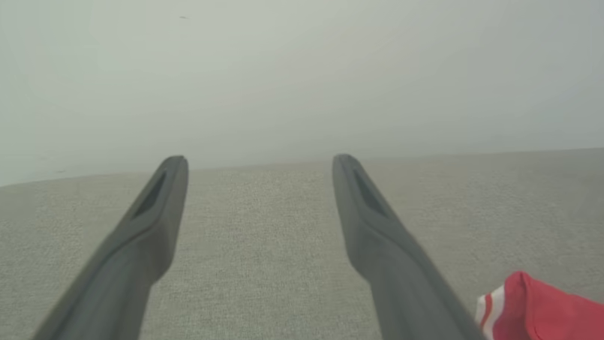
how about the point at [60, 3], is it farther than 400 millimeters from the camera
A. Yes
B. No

A

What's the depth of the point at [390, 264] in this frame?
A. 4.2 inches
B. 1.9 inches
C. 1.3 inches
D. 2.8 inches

D

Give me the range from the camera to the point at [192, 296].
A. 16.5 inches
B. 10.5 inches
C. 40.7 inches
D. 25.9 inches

B

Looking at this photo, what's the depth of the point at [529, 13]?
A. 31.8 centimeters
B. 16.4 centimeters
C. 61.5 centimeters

C

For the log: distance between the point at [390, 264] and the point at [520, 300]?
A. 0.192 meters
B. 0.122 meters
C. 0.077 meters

A

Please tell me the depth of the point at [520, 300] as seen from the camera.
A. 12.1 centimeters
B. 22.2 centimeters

B

